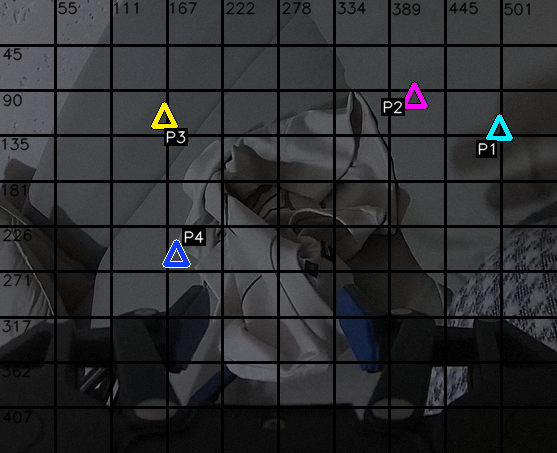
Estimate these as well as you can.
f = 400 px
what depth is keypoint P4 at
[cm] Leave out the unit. 61.7
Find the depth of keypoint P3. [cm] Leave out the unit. 72.4
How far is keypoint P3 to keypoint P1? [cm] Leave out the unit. 64.3
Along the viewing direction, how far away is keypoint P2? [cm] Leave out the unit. 28.0
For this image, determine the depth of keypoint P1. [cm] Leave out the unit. 20.3
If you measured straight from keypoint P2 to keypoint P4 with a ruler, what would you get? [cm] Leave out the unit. 45.0
